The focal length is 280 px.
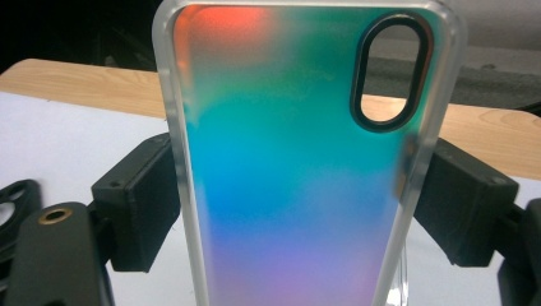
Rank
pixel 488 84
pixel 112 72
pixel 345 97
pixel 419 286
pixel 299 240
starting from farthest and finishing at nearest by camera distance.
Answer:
pixel 488 84 > pixel 112 72 > pixel 419 286 > pixel 299 240 > pixel 345 97

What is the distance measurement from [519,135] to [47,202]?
49.1 cm

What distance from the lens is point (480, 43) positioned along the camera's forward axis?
1366 mm

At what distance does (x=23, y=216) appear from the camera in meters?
0.27

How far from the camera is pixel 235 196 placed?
0.293 feet

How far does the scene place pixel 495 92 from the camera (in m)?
1.20

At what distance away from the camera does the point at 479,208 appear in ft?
0.23

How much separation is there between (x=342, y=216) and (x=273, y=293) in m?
0.05

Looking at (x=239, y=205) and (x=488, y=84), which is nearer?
(x=239, y=205)

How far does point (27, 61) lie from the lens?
1.686ft

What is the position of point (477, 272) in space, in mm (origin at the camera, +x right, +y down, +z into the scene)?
(144, 82, 189)

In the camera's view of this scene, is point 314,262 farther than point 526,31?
No

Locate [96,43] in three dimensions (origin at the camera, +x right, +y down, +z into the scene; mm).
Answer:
(-845, -537, 1342)

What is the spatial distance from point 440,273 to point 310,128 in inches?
7.14

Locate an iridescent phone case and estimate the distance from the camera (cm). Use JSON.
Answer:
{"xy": [300, 158], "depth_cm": 8.3}

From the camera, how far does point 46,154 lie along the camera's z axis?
0.33 meters

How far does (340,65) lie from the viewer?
71mm

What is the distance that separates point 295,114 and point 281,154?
1.3cm
